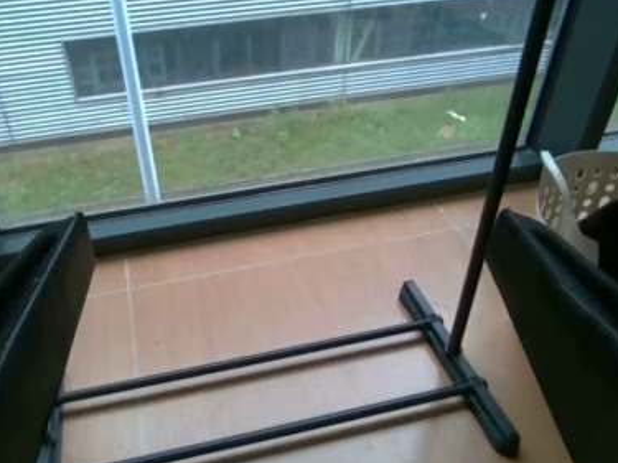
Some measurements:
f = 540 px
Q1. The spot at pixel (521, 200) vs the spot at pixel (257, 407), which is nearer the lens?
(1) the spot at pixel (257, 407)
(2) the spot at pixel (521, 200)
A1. (1) the spot at pixel (257, 407)

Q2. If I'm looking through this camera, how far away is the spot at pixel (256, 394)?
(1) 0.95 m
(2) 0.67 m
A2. (1) 0.95 m

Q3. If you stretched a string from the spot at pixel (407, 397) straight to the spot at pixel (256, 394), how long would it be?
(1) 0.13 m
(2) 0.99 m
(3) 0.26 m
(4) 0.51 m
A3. (3) 0.26 m

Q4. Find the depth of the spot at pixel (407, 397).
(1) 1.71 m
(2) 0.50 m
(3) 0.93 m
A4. (3) 0.93 m

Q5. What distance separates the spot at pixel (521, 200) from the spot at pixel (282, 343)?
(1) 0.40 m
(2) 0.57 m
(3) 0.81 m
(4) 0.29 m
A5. (3) 0.81 m

